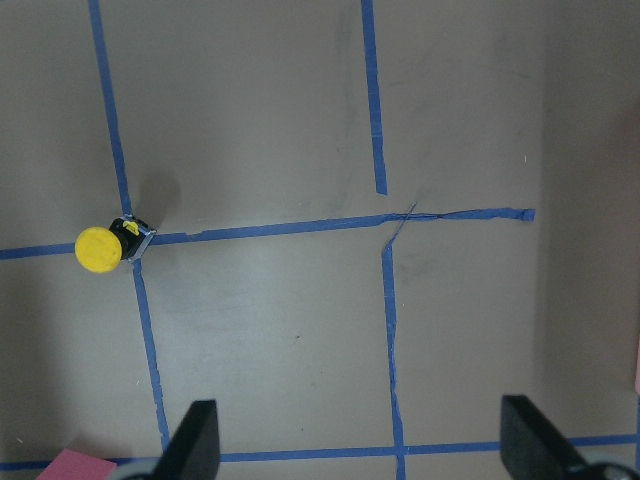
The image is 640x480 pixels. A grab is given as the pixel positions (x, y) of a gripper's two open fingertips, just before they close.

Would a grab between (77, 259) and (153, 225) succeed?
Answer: Yes

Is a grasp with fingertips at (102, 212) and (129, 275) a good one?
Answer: Yes

